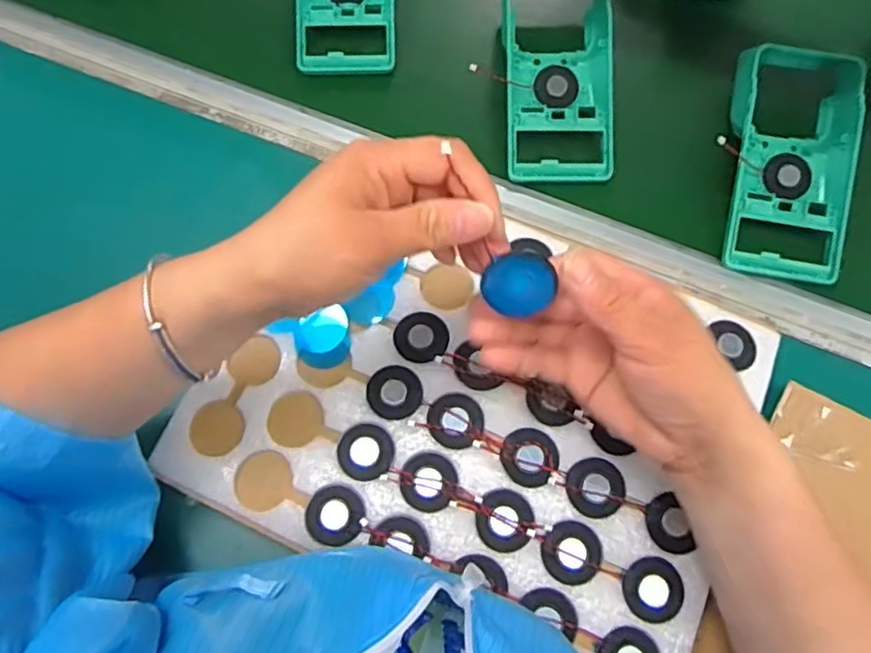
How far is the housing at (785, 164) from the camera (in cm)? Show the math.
Endpoints: (806, 48), (769, 277)
Real size ≈ 17.2 cm
Size in pixels = √((806 - 769)² + (277 - 48)²) = 232 px
Focal length ≈ 650 px
Distance from the camera = focal length · real size / size in pixels = 650 · 17.2 / 232 = 48.2 cm
